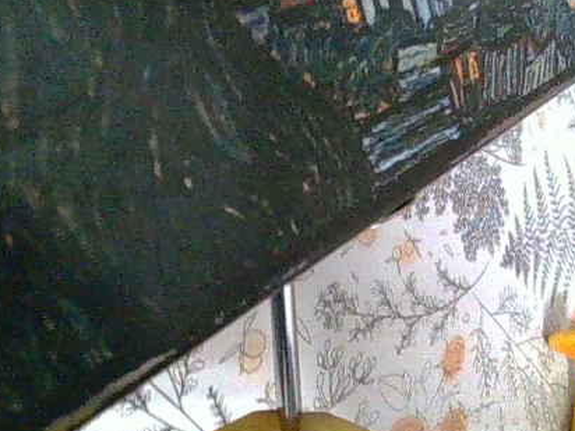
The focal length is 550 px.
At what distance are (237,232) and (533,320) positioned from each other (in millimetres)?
313

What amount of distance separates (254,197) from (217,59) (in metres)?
0.016

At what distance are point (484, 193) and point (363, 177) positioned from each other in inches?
8.90

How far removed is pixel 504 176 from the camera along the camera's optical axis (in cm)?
29.7

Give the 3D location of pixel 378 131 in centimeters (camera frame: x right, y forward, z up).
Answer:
(1.3, 7.5, 1.1)

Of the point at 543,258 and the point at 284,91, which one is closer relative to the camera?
the point at 284,91

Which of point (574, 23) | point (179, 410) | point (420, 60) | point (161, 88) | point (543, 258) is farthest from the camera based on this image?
point (543, 258)

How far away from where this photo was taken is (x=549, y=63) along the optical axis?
113 mm

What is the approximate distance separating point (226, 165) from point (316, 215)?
0.046ft

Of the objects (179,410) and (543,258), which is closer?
(179,410)

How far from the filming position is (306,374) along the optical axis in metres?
0.189

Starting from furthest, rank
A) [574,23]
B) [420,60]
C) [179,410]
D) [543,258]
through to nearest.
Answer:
[543,258] > [179,410] > [574,23] > [420,60]

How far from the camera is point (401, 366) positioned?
0.753 feet

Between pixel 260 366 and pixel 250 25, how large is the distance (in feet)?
0.433

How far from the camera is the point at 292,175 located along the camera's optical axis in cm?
6.6

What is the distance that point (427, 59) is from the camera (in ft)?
0.270

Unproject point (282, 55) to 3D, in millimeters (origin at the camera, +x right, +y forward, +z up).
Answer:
(-1, 65, 19)

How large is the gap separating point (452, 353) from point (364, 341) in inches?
2.81

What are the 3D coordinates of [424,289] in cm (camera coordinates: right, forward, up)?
(6.1, 24.1, -3.3)

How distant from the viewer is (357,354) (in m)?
0.209

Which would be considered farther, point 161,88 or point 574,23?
point 574,23

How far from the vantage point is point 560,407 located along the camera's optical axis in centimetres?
35.9

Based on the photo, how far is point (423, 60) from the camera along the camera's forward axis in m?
0.082
